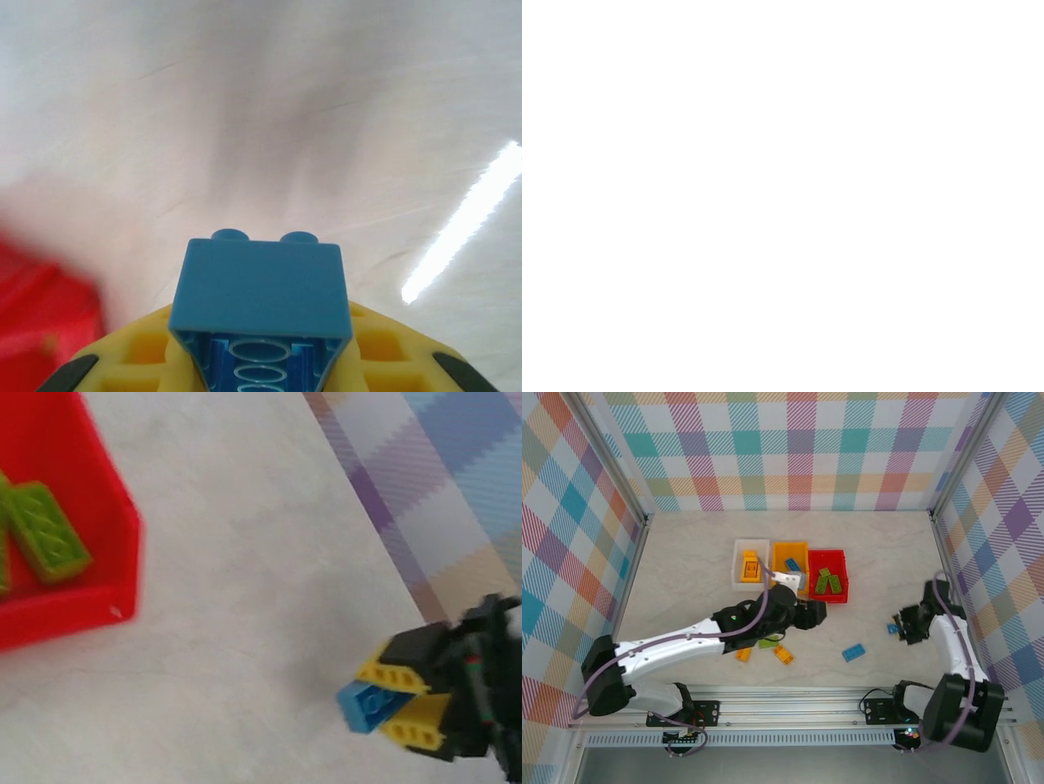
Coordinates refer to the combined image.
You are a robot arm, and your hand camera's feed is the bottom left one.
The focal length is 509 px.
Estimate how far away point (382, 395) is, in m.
0.627
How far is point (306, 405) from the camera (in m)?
0.625
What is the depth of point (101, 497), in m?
0.313
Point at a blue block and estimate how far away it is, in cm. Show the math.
Pixel: (376, 702)
Edges: (358, 681), (386, 719)
Apparent span = sqrt((386 - 358)^2 + (719 - 681)^2) = 47 px
Actual span: about 3.4 cm
Distance from the camera = focal length * actual span / apparent span = 509 * 3.4 / 47 = 36.8 cm
